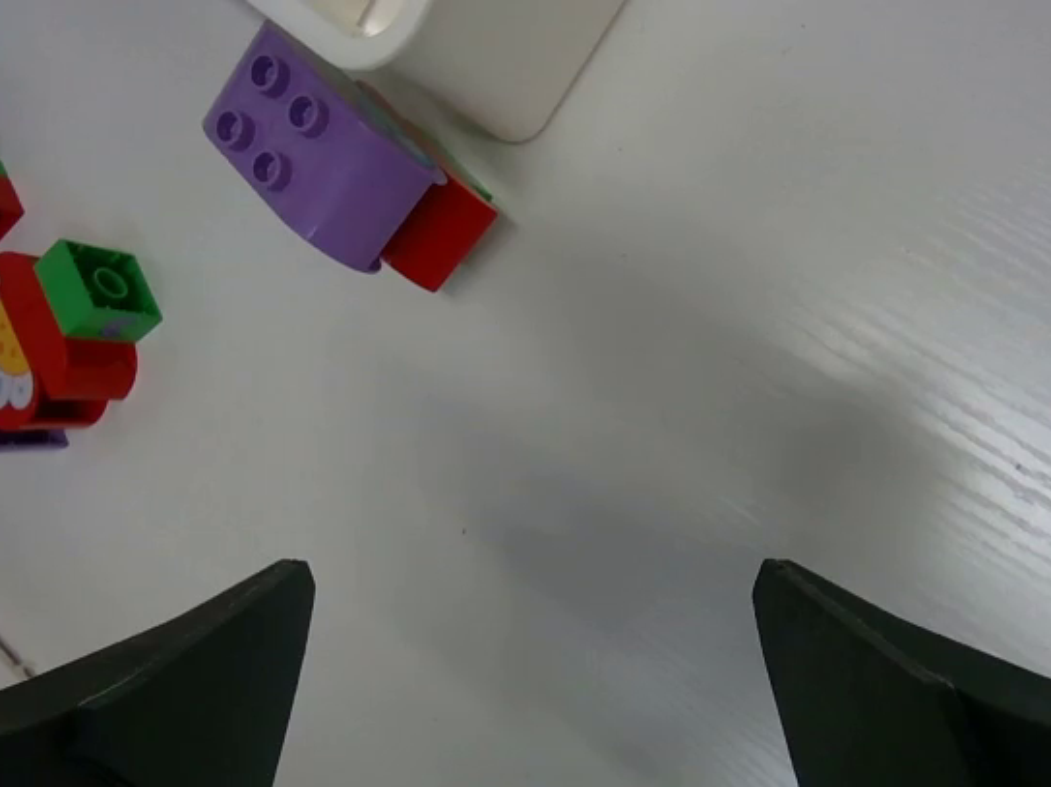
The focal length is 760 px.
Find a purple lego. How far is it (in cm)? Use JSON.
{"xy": [326, 159], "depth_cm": 18.1}
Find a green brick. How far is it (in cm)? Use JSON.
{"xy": [97, 291], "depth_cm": 28.7}
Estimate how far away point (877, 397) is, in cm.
20.7
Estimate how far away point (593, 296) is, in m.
0.235
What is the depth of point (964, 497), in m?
0.201
